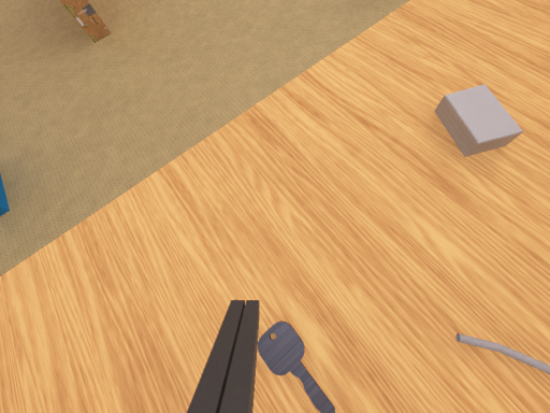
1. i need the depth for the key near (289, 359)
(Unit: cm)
14.8 cm from the camera.
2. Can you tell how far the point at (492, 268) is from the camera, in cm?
15.5 cm or so.
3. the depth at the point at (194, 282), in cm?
Around 17.7 cm.
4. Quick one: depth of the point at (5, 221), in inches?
Roughly 41.2 in from the viewpoint.
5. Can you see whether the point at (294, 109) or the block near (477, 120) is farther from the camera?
The point at (294, 109).
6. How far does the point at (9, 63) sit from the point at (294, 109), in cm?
My estimate is 225.0 cm.
